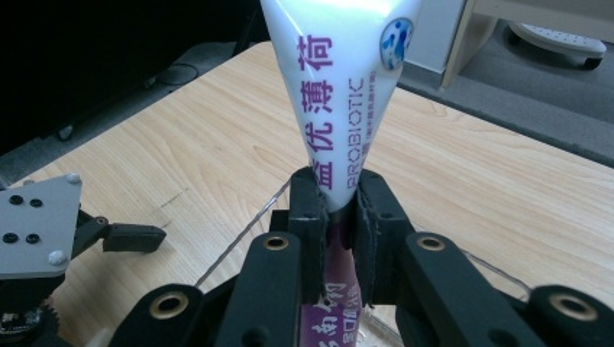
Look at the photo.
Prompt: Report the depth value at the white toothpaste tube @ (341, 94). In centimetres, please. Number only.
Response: 7.1

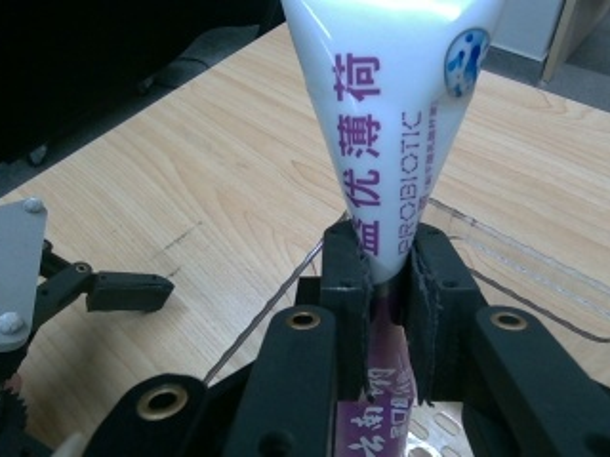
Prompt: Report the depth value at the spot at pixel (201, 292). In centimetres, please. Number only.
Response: 26.2

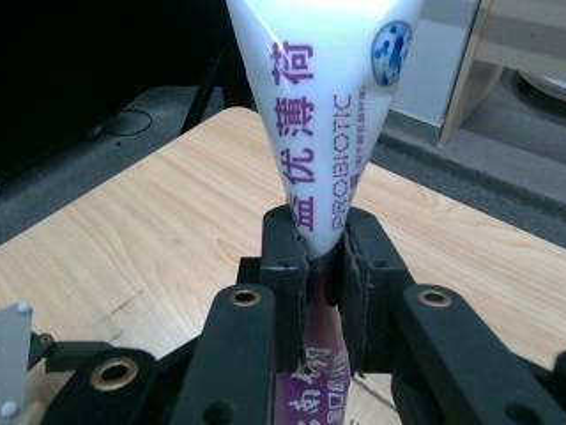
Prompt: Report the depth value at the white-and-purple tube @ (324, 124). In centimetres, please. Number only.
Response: 7.2

